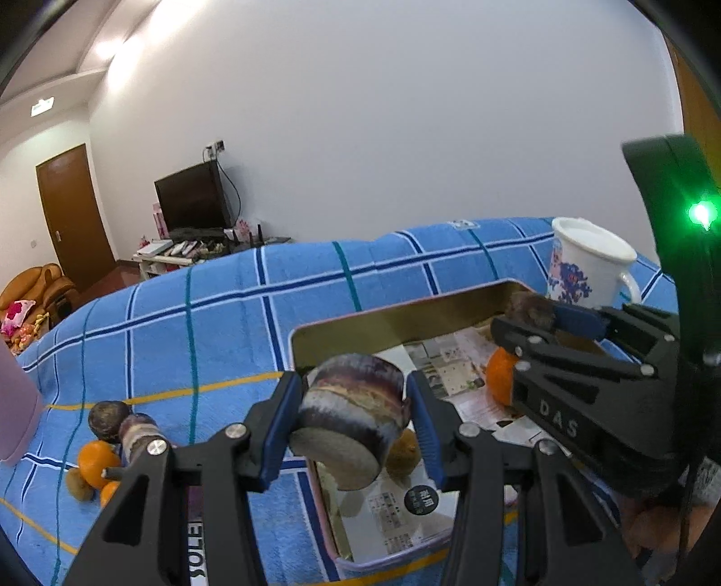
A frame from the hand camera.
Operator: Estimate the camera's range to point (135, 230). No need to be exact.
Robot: Point (135, 230) is at a depth of 231 cm.
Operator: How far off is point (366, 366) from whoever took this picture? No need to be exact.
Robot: Point (366, 366) sits 10 cm from the camera.
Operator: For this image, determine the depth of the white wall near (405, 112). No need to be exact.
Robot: The distance from the camera to the white wall near (405, 112) is 92 cm.
